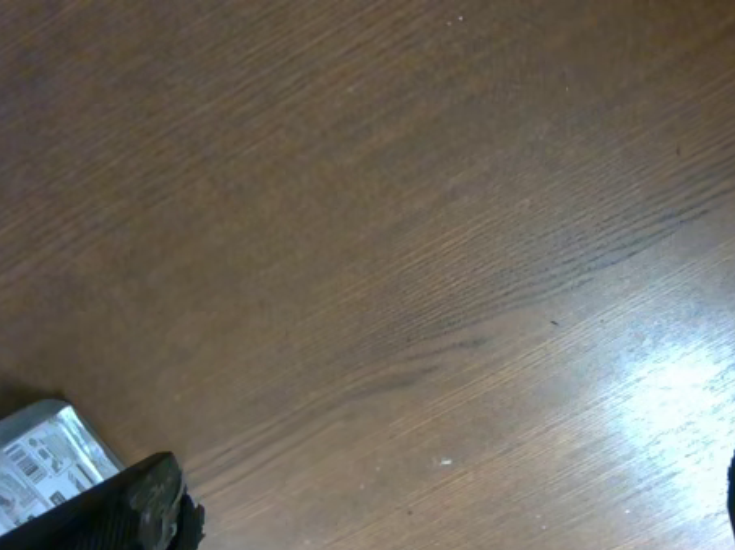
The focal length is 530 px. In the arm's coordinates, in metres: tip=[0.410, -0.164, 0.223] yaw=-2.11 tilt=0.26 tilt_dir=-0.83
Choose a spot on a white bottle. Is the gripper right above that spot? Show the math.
White bottle: at (7, 472)
Going straight down, the gripper lands at: (410, 279)
Gap right in the image ≈ -0.197 m
Gap up in the image ≈ -0.082 m
Image right, in the arm's axes = (cos(yaw), sin(yaw)) = (cos(-2.11), sin(-2.11)) = (-0.513, -0.858)
Image up, in the arm's axes = (-sin(yaw), cos(yaw)) = (0.858, -0.513)
Move = gap right × image right + gap up × image up = -0.197 × (-0.513, -0.858) + (-0.082) × (0.858, -0.513) = (0.031, 0.211) m
New position = tip + move = (0.410, -0.164) + (0.031, 0.211) = (0.441, 0.047) m
Distance to move = √(0.031² + 0.211²) = 0.213 m
Lined up (within 0.02 m)? 0.213 ≥ 0.02, so no
